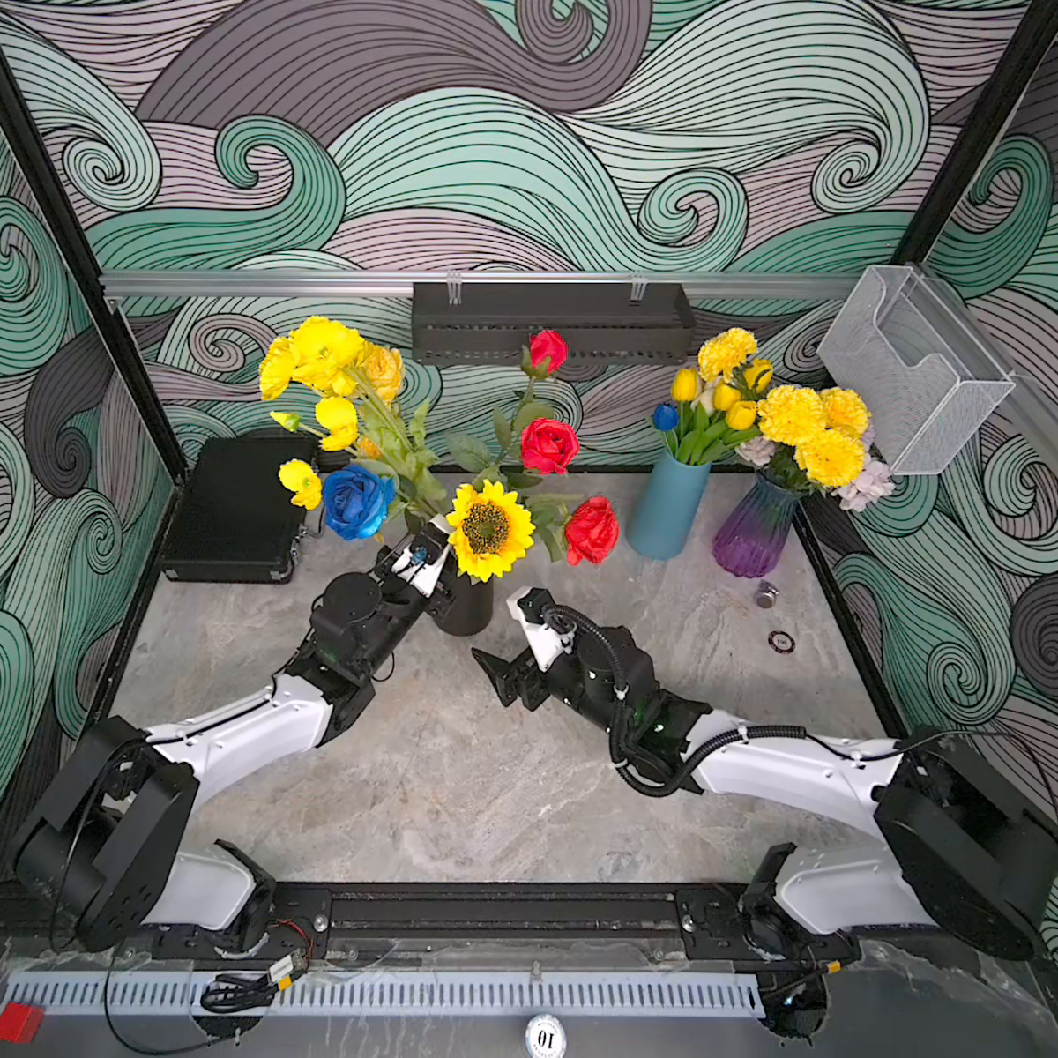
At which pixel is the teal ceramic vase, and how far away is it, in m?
(665, 515), 1.041 m
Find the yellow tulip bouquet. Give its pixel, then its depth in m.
(696, 425), 0.891 m
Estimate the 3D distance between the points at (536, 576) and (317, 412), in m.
0.57
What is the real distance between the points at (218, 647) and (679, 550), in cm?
77.5
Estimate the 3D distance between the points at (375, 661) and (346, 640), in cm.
7.5
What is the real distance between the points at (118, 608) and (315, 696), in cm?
62.8
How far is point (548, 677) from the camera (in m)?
0.72
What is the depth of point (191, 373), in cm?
111.3
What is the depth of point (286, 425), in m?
0.59
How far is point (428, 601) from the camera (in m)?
0.72
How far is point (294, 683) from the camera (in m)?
0.62
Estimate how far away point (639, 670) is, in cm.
61.7
